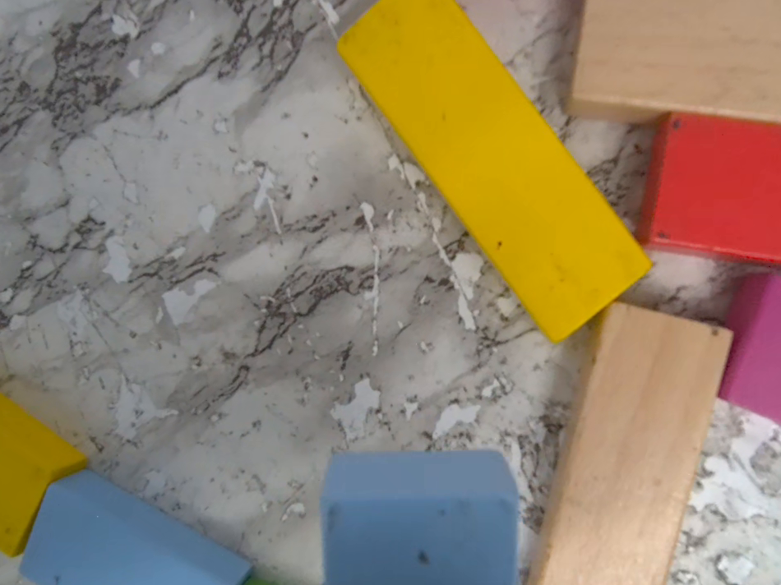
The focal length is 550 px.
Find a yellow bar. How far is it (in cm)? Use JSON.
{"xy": [526, 201], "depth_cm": 13.7}
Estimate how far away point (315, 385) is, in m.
0.162
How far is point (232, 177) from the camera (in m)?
0.163
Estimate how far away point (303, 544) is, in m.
0.164
